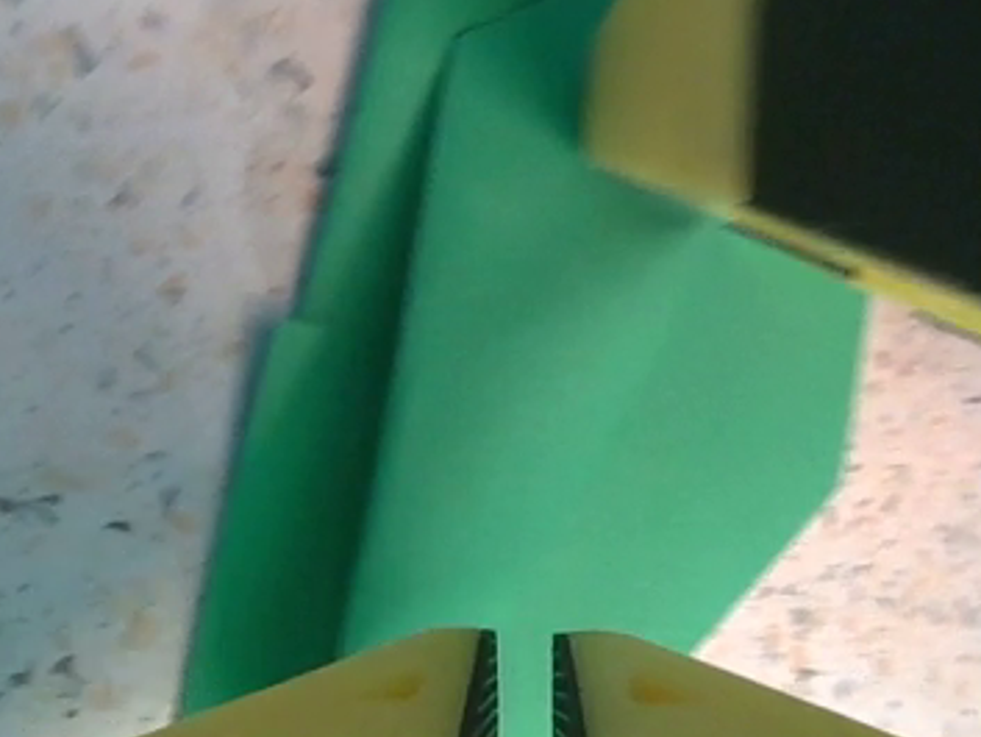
Question: What is the remaining forward travel for the fingers to reach the green paper at <618, 401>?
Answer: 5.0 cm

Question: Looking at the image, how far left or right of the fingertips is the green paper at <618, 401>?
Answer: 1.2 cm to the right

